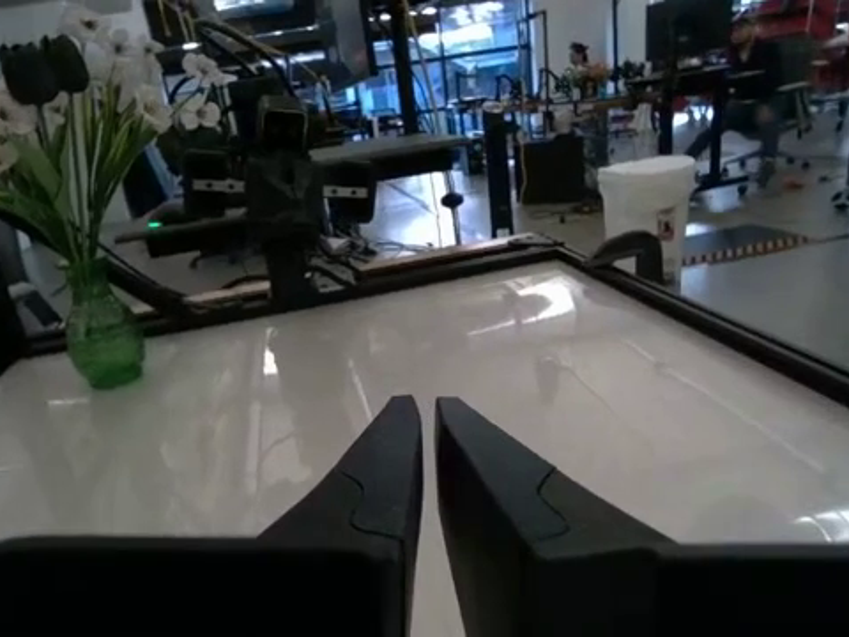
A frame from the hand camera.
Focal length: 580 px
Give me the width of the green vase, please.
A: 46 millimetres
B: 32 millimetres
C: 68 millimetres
C
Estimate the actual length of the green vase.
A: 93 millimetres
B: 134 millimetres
B
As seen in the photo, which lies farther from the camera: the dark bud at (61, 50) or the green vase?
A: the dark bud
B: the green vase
B
